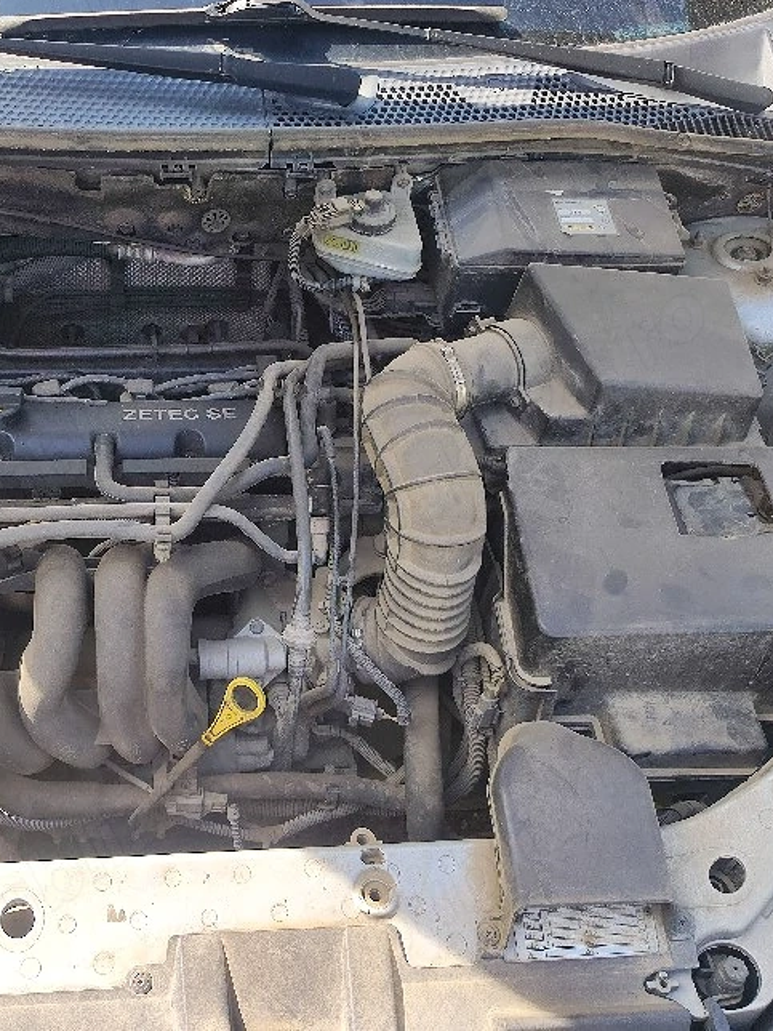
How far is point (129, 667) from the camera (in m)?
1.060
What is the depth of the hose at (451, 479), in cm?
106.4
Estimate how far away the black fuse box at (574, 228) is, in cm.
117.5
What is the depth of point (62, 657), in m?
1.051
